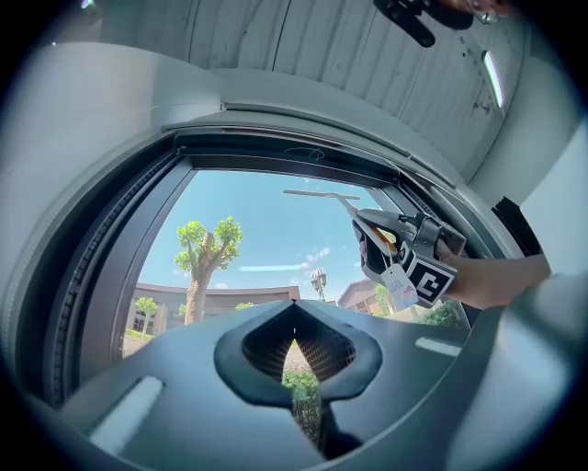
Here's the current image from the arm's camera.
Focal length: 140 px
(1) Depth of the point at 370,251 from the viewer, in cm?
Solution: 20.7 centimetres
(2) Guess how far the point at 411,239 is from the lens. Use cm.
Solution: 16.6 centimetres
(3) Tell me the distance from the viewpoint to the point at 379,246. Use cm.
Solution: 19.6 centimetres
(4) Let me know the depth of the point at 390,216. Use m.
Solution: 0.201 metres
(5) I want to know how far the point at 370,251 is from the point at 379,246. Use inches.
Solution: 0.7 inches
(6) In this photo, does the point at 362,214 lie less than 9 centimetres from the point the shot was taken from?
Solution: no
